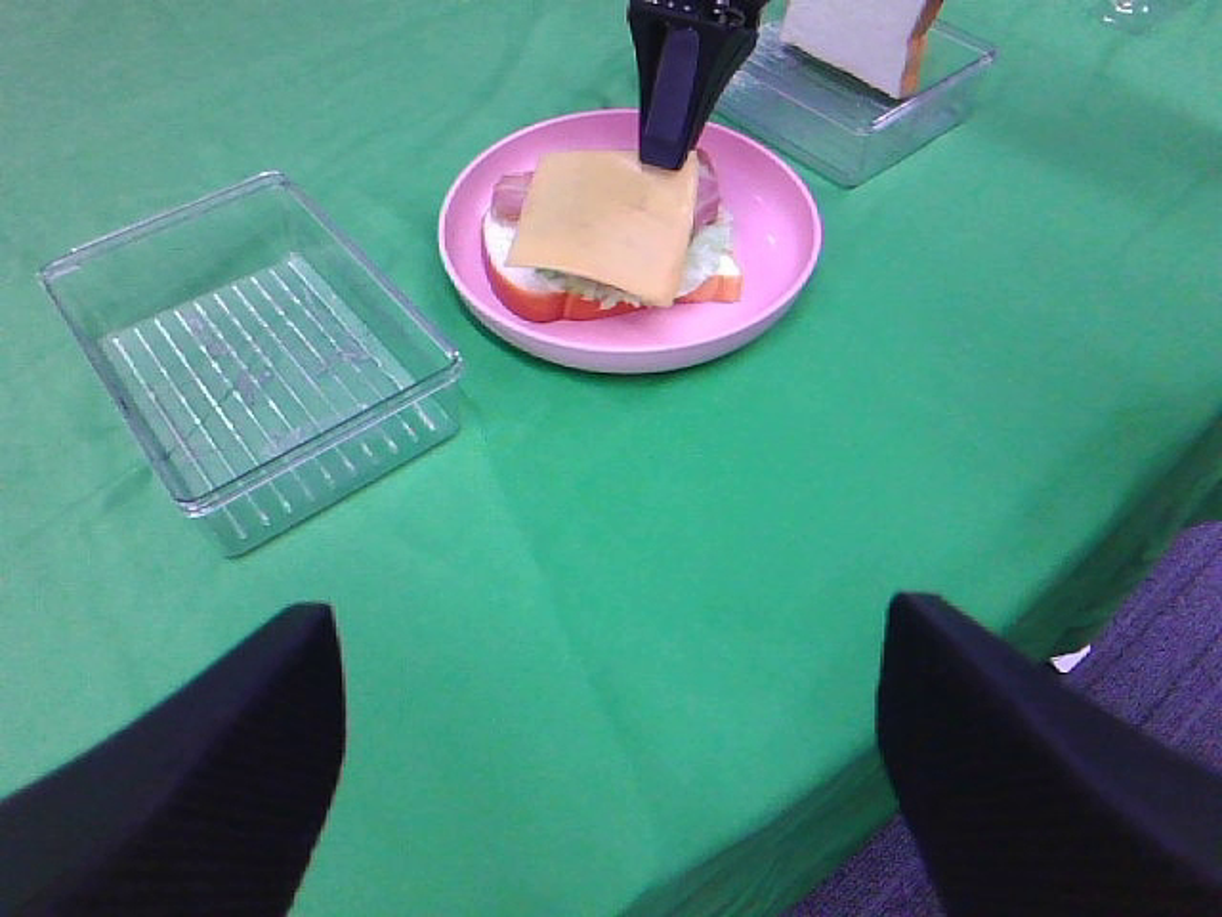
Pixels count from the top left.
### Counting the yellow cheese slice at [604, 218] and the white bread slice at [871, 39], how many lie further right in the image than the white bread slice at [871, 39]: none or one?
none

### In a left-right flipped copy of this picture, which side would the white bread slice at [871, 39] be on relative to the yellow cheese slice at [604, 218], right or left?
left

